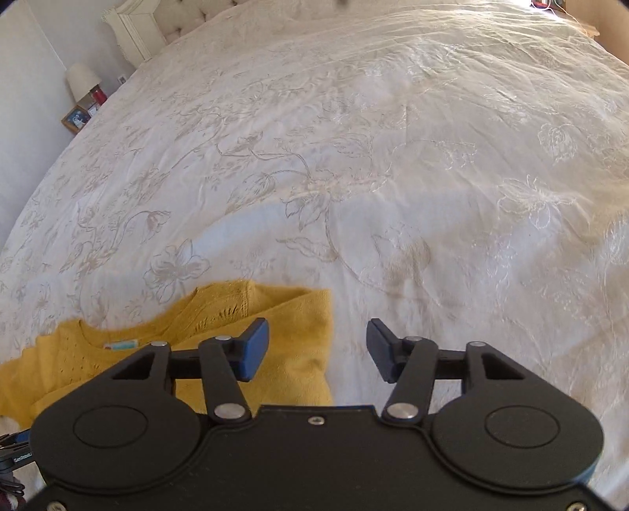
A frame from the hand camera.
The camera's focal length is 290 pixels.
Question: Find the padded headboard. Give the pixel, then the depth in inches. If something is missing from the image, reply "NOT_FOUND".
Answer: x=188, y=19, 39 inches

Question: Does this frame include the bedspread?
Answer: Yes.

